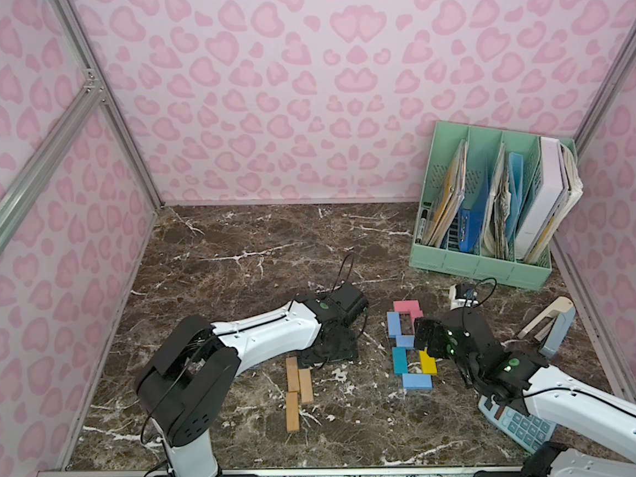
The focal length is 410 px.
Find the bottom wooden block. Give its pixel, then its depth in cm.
(293, 406), 85.2 cm
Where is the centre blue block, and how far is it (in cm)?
(410, 381), 88.0 cm
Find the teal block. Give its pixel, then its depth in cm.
(399, 354), 92.0 cm
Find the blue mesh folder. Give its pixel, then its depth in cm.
(469, 233), 114.4 cm
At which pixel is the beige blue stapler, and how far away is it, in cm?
(552, 334), 92.3 cm
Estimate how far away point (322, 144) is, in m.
1.133
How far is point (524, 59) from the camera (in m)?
0.952
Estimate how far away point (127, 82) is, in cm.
98.2
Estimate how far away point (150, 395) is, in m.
0.487
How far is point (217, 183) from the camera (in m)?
1.230
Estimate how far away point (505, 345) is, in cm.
94.3
